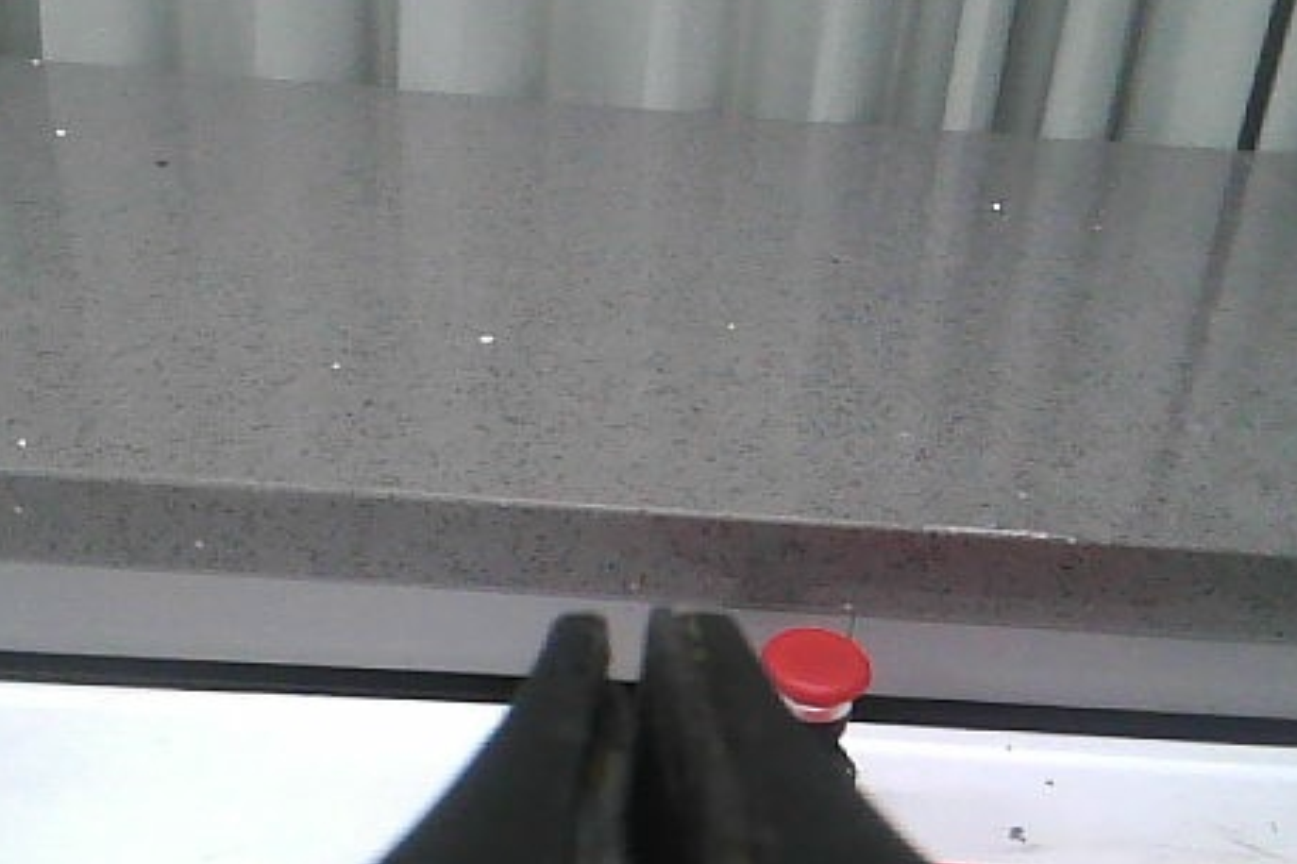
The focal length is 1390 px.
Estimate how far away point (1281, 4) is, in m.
1.122
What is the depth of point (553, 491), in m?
0.538
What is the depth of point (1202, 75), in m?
1.121
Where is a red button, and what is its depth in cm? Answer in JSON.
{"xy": [816, 667], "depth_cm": 47.9}
